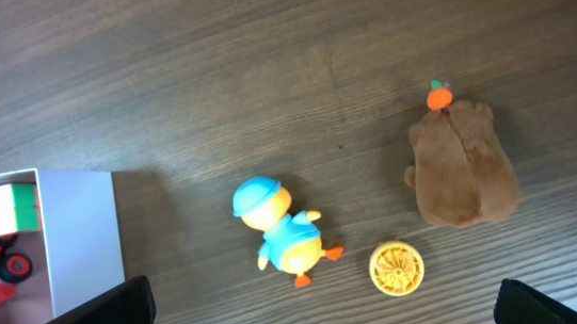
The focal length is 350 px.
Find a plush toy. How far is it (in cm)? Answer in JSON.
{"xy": [462, 178], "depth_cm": 26.8}
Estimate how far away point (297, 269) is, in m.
0.321
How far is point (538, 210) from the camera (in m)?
0.341
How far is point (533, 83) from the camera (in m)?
0.348
